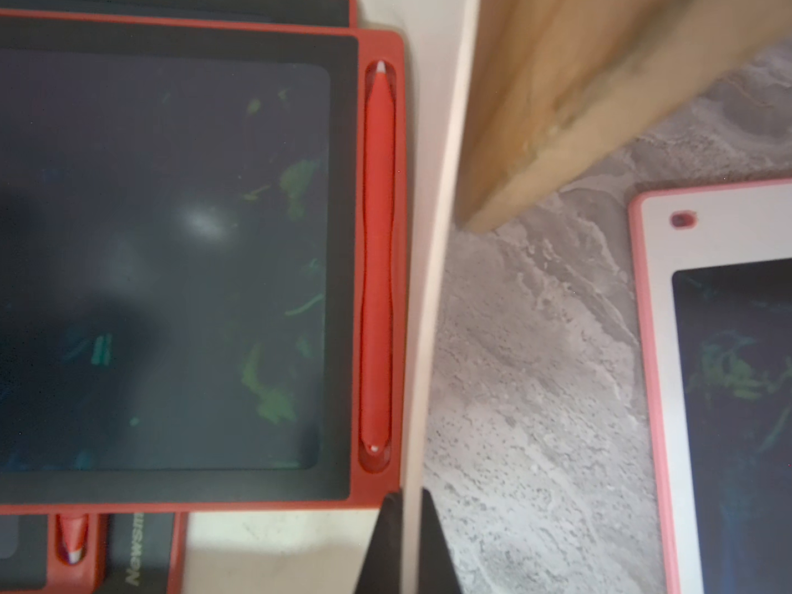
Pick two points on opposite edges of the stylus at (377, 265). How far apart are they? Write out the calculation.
True size ≈ 12.2 cm
Opposite edges: (374, 457), (381, 61)
Apparent size = √((381 − 374)² + (457 − 61)²) = 396 px
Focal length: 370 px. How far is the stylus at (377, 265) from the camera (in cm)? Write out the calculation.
Depth = focal length × true size ÷ apparent size = 370 × 12.2 ÷ 396 = 11.4 cm
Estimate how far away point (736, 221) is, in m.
0.145
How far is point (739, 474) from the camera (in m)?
0.141
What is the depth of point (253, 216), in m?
0.119
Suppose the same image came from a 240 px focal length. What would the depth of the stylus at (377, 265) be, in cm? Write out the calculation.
Depth = focal length × true size ÷ apparent size = 240 × 12.2 ÷ 396 = 7.4 cm
